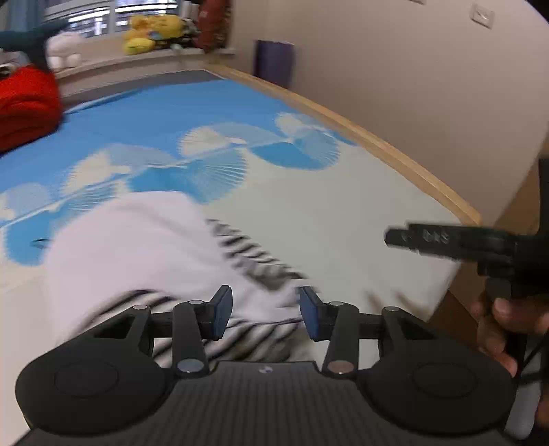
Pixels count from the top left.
What's the depth to pixel <242, 10>?
42 in.

Depth to pixel <308, 92>, please.
Close to 49 in.

I need to know if pixel <117, 86> is closer than 70 in to the camera.
yes

Of pixel <393, 225> and pixel <477, 130>, which has the smaller depth?
Pixel <393, 225> is closer.

Let me check the distance from pixel <373, 247> to pixel <242, 10>.
~59 in

Of the two, pixel <390, 25> and pixel <373, 247>, which one is farther back?
Pixel <390, 25> is deeper.

